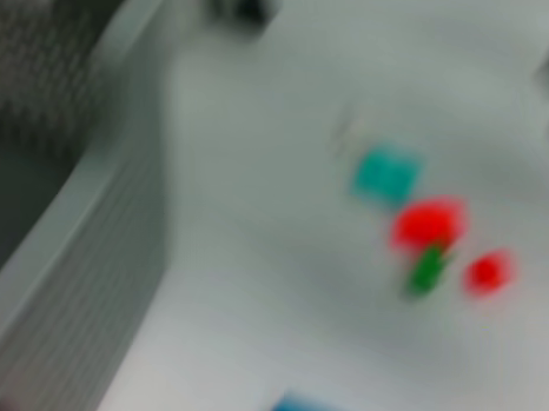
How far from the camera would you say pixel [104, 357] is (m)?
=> 0.271 m
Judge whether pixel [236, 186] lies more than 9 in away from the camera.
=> Yep
